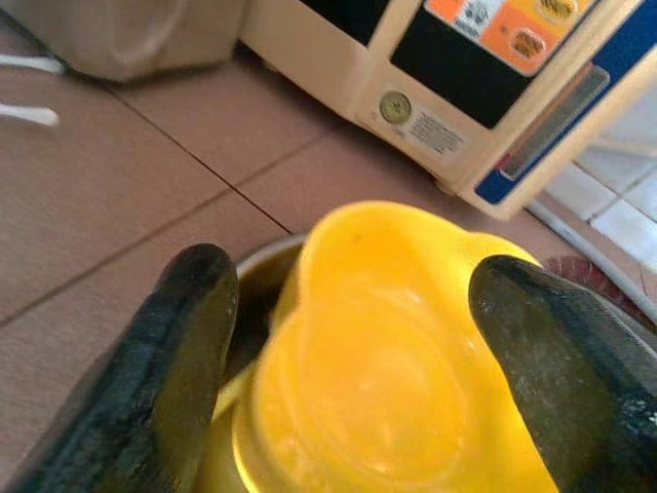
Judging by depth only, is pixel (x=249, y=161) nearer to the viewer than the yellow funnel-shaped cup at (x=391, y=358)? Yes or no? No
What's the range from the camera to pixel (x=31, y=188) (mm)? 160 mm
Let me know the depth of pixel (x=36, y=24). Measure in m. 0.187 m
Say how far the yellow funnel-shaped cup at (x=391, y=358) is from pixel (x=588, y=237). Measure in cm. 30.1 cm
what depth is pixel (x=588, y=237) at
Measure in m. 0.373 m
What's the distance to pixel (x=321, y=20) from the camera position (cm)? 23.8 cm
